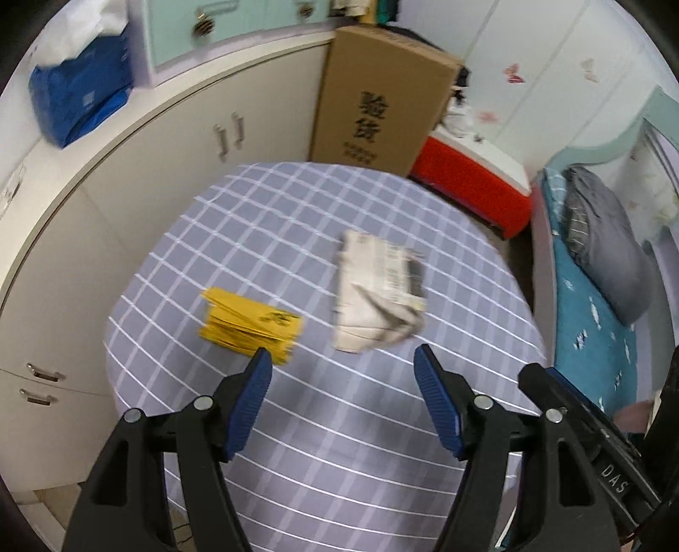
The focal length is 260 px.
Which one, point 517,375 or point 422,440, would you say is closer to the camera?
point 422,440

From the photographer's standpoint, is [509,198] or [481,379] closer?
[481,379]

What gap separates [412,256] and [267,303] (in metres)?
0.19

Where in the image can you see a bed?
(594,323)

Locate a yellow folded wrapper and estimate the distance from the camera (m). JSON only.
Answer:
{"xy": [251, 325], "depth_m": 0.209}

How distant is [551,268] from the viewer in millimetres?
887

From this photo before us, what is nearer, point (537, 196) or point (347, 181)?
point (347, 181)

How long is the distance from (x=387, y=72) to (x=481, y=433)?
3.142ft

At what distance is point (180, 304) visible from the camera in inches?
9.70

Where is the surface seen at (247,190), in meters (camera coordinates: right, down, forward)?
(-0.130, -0.129, 0.327)

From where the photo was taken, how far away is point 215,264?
0.28 metres

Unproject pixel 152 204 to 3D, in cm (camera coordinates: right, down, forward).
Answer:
(-41.0, -17.0, 43.5)

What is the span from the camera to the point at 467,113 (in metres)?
1.04

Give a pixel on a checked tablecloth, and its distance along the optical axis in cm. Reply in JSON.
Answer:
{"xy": [340, 425], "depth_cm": 23.0}

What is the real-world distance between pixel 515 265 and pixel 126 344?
1.74 meters

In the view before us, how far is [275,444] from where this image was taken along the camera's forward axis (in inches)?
8.26

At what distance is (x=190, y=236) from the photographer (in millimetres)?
282

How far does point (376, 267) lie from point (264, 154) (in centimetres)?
70.0

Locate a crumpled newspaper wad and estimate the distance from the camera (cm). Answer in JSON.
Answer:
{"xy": [378, 293], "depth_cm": 28.3}

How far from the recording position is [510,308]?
33.1 cm

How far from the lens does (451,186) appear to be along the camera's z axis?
1285mm
